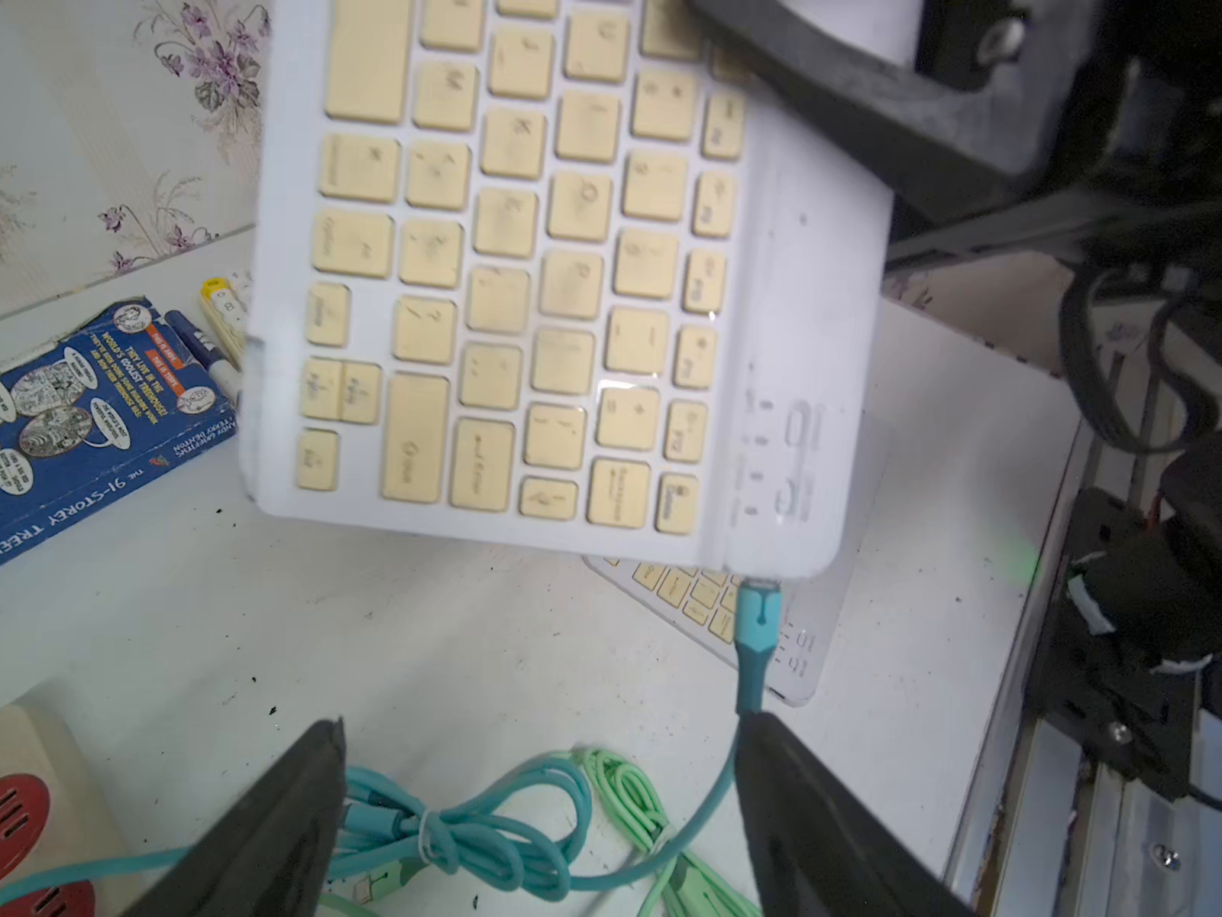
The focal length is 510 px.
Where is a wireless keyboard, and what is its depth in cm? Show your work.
Pixel: (567, 262)
Opposite edges: (259, 230), (875, 307)
Apparent size = √((875 − 259)² + (307 − 230)²) = 621 px
Actual size ≈ 15.1 cm
Depth = focal length × actual size ÷ apparent size = 510 × 15.1 ÷ 621 = 12.4 cm
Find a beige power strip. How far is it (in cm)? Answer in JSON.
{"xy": [2, 807], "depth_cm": 20.7}
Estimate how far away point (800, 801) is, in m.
0.07
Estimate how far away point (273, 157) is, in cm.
12.0
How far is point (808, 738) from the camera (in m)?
0.27
